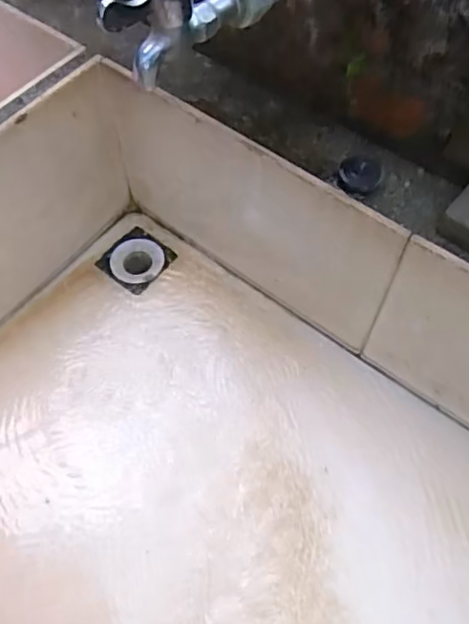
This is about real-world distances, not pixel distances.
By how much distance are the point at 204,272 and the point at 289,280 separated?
0.353ft

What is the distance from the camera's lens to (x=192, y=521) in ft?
1.71

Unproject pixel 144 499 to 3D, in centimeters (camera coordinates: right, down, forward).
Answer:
(-8.3, 17.3, 53.4)

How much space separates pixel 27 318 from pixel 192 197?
0.22 metres

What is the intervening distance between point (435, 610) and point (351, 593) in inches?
2.77

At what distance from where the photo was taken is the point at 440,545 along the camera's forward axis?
1.662ft

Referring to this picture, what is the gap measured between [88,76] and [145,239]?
200 millimetres

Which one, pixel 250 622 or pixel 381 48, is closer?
pixel 381 48

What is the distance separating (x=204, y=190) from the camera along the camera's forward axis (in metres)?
0.60

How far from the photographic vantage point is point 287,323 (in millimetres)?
610

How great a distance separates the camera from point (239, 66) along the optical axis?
52.1 cm

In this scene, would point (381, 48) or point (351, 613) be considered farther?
point (351, 613)

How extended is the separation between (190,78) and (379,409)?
35.8cm

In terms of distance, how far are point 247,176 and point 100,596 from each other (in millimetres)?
386

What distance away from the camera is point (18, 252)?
0.60 m

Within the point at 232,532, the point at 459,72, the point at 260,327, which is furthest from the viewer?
the point at 260,327

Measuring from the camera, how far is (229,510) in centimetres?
52.6

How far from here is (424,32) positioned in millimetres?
395

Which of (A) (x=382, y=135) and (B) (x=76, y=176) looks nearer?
(A) (x=382, y=135)

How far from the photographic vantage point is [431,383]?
1.768 feet

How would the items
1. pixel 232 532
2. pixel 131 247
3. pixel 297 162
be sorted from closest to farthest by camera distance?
pixel 297 162, pixel 232 532, pixel 131 247

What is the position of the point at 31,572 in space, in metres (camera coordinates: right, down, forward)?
(-0.174, 0.223, 0.495)

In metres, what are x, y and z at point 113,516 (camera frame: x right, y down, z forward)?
(-0.110, 0.186, 0.524)
